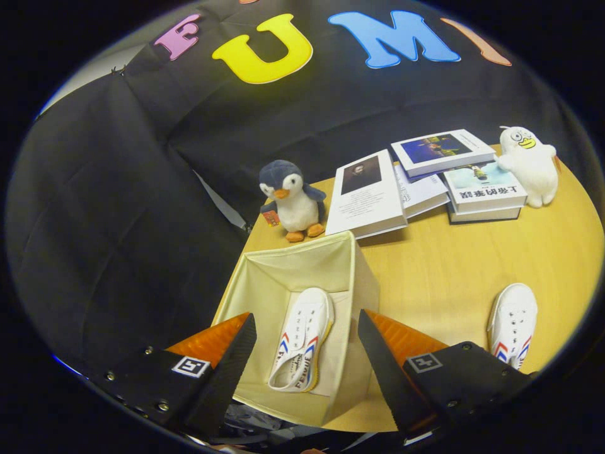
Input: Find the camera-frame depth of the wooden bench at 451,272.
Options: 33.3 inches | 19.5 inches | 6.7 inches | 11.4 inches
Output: 11.4 inches
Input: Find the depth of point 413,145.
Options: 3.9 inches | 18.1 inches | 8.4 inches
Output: 18.1 inches
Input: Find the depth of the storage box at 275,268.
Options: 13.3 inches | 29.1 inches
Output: 13.3 inches
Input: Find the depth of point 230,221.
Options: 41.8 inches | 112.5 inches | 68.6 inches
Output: 41.8 inches
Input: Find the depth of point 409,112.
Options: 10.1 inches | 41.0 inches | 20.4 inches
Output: 20.4 inches
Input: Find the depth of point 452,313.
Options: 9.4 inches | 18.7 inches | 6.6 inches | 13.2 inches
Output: 9.4 inches
